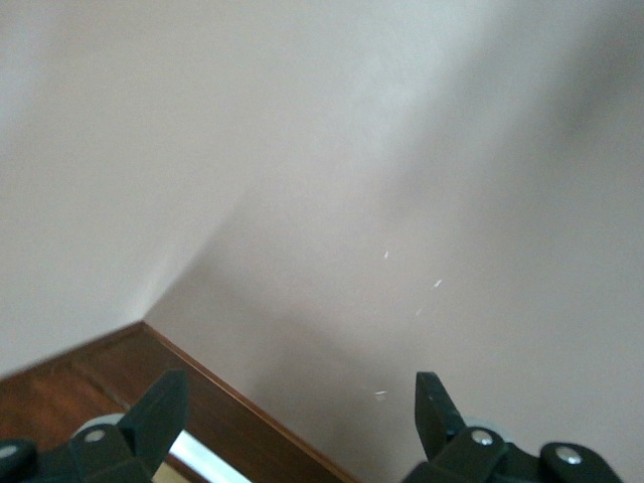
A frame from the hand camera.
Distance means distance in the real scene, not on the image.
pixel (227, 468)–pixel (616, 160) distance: 39.4cm
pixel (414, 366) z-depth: 36.8cm
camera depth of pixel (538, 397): 35.9cm
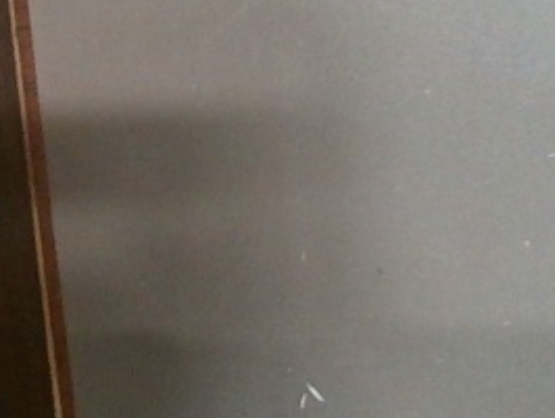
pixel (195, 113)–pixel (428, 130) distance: 6.9cm
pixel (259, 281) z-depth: 25.8cm
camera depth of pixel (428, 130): 24.0cm
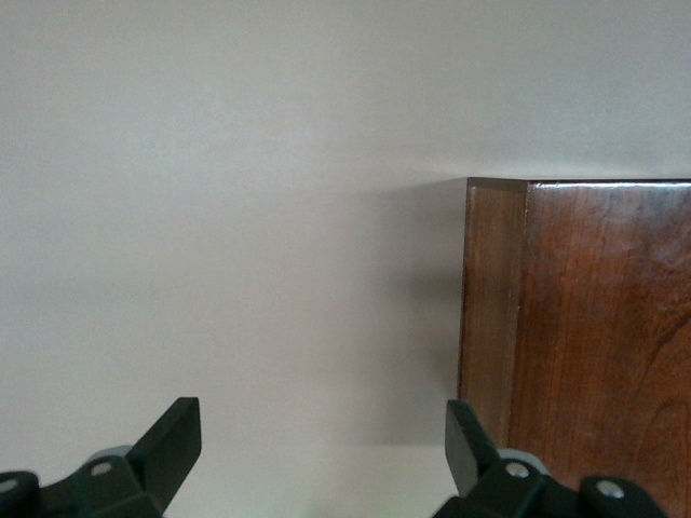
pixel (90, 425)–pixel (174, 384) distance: 16.1cm
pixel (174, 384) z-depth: 63.6cm
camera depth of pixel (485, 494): 9.9cm
